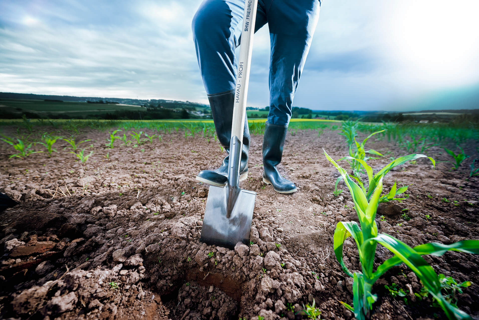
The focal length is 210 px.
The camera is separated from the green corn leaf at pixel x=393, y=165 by 0.521 m.
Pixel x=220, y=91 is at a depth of 0.782 m.
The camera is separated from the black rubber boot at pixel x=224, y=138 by 0.865 m.
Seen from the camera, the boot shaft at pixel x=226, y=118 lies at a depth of 0.823 m.
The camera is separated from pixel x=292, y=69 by 0.807 m.
